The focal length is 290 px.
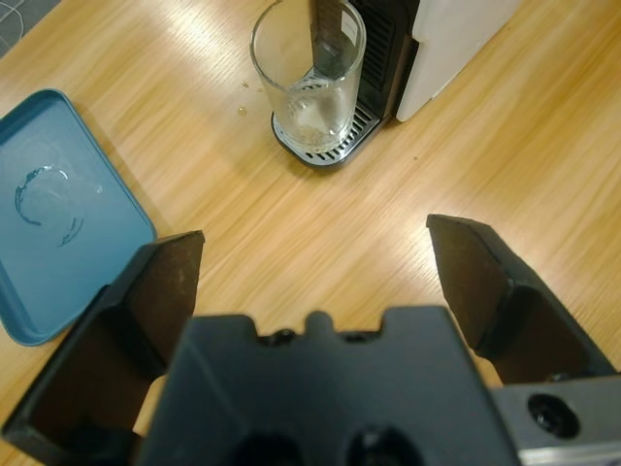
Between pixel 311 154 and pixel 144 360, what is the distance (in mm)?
214

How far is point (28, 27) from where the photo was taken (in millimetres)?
1250

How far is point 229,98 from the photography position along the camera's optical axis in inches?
11.66

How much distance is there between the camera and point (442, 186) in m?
0.27

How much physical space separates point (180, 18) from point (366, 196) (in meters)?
0.29

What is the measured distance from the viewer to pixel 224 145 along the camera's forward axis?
289mm

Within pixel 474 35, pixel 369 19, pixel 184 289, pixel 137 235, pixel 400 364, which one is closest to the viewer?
pixel 400 364

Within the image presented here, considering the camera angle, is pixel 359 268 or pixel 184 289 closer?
pixel 184 289

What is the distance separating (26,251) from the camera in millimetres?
283

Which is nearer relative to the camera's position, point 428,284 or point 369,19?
point 369,19

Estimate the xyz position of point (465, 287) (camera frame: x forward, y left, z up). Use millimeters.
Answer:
(93, -48, -12)

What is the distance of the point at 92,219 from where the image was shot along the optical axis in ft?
0.93

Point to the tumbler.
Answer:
[309,78]

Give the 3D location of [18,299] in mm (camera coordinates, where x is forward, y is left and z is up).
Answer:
(277, 295, -47)

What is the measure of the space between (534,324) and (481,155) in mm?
251

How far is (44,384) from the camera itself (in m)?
0.05

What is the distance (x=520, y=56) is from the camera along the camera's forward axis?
28.5 cm

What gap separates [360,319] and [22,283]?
1.092ft
